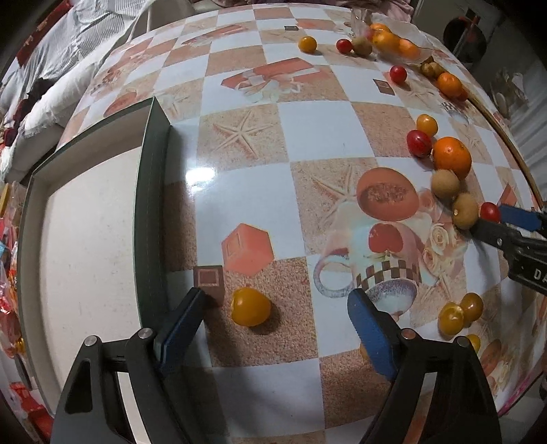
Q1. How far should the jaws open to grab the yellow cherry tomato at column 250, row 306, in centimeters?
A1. Close to 2.2 centimeters.

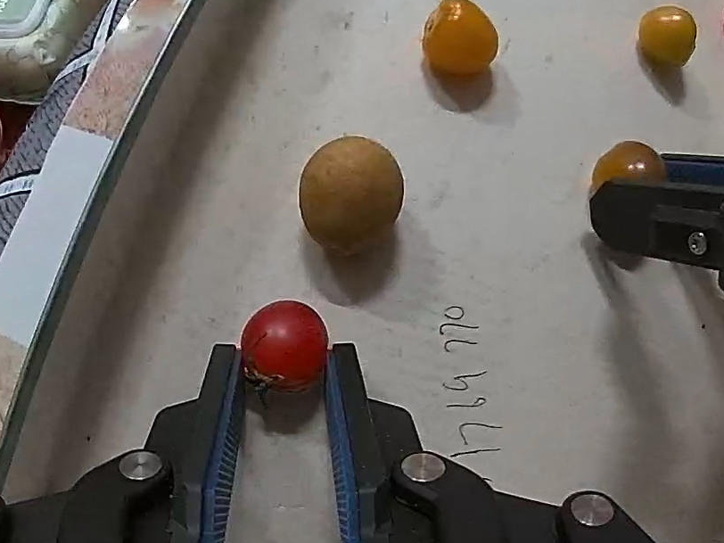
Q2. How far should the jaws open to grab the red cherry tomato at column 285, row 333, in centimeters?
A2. Close to 1.9 centimeters.

